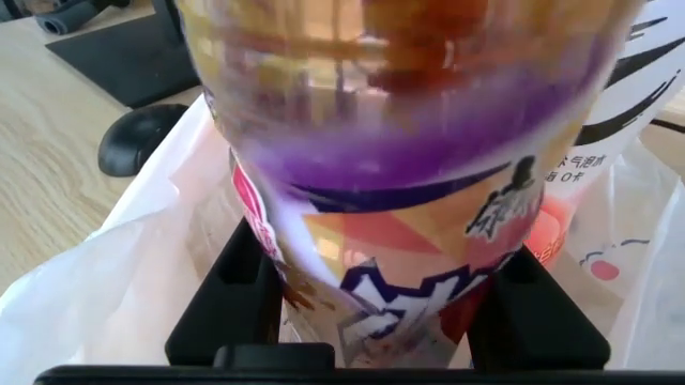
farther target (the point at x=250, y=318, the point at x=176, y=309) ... The point at x=176, y=309.
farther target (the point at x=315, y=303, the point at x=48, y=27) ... The point at x=48, y=27.
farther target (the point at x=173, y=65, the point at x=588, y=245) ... The point at x=173, y=65.
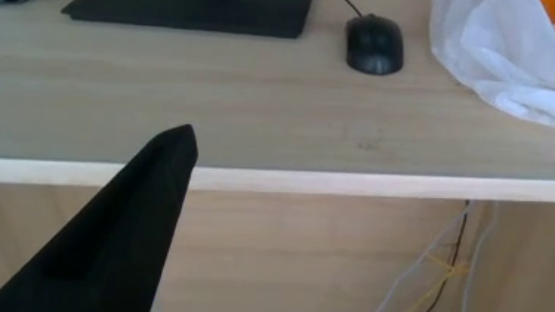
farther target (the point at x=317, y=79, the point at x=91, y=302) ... The point at x=317, y=79.
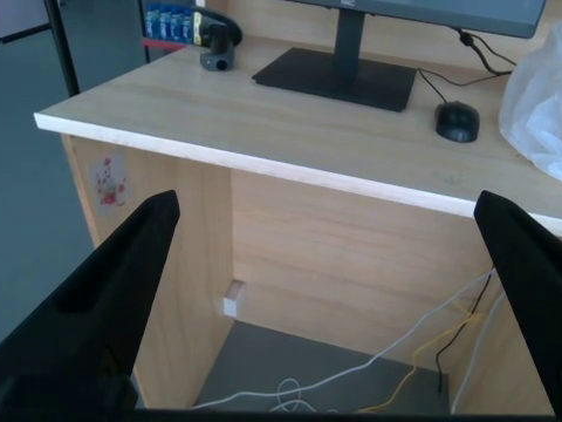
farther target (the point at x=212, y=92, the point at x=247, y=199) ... The point at x=247, y=199.
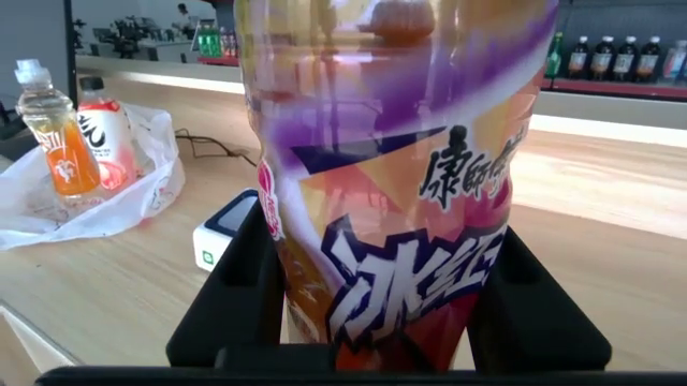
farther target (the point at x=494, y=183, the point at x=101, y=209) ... The point at x=101, y=209.
